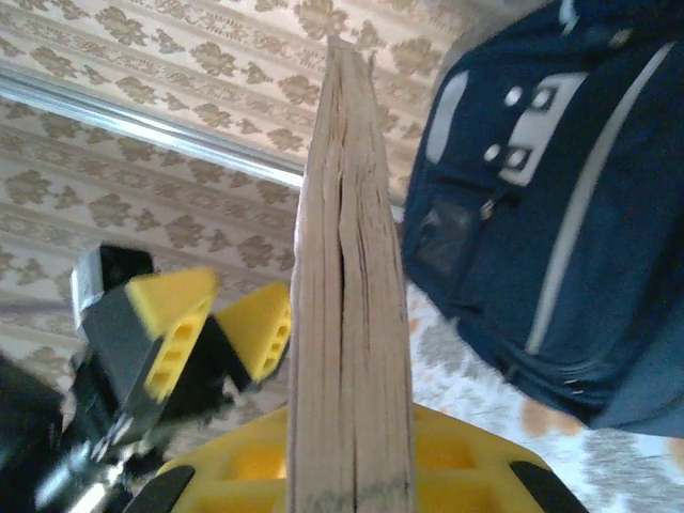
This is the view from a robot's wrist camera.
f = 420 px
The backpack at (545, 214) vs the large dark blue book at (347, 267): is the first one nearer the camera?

no

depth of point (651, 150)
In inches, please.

9.9 in

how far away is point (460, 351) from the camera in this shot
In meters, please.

0.552 m

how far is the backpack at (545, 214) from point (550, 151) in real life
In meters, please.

0.070 m

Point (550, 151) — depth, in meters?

0.366 m

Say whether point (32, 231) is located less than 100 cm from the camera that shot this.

yes

